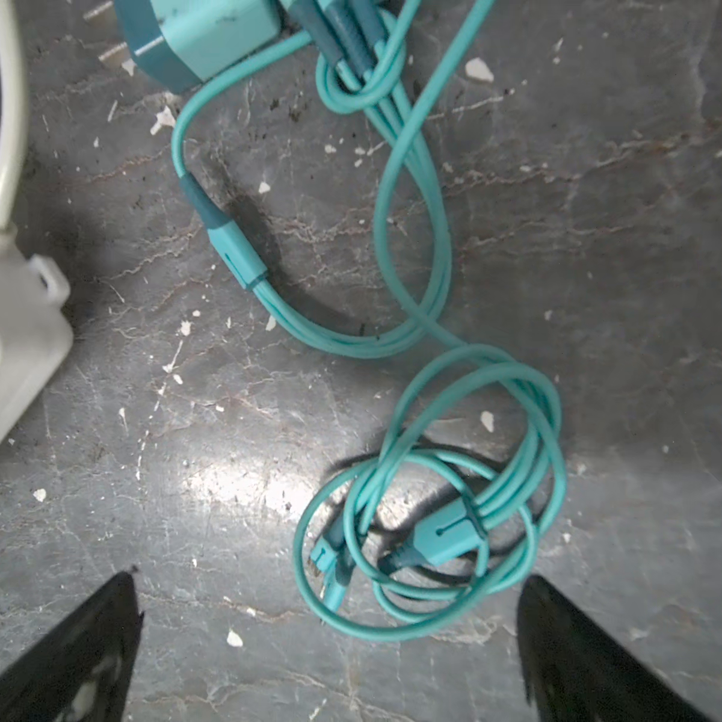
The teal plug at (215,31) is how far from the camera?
about 11.7 centimeters

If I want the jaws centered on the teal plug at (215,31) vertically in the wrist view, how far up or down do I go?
up: 11.5 centimeters

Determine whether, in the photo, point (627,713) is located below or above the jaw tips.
below

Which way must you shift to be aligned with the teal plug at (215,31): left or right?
left

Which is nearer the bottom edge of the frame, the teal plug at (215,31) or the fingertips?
the fingertips

